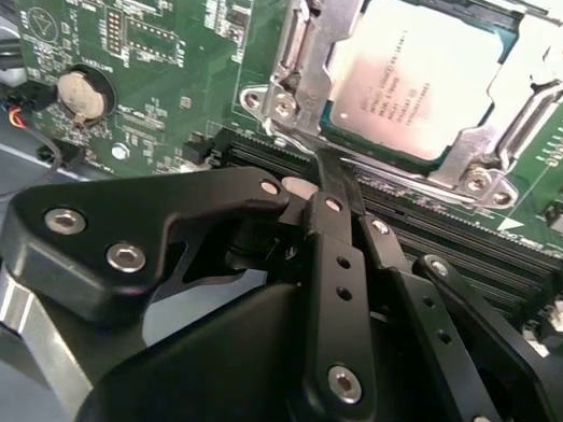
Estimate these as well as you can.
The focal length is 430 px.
Q1. What is the distance between the camera and the socket located at <312, 104>?
A1. 0.139 metres.

Q2. Report the depth value at pixel <367, 8>.
A2. 0.116 metres.

Q3. Estimate depth: the cpu located at <414, 82>.
A3. 0.124 metres.

Q4. I'm checking: pixel <280, 346> further than 0.2 metres from the camera? Yes or no?
A4. No.

Q5. Which one is closer to the lens, pixel <514, 338> or pixel <5, 296>, in this image?
A5. Pixel <5, 296>.

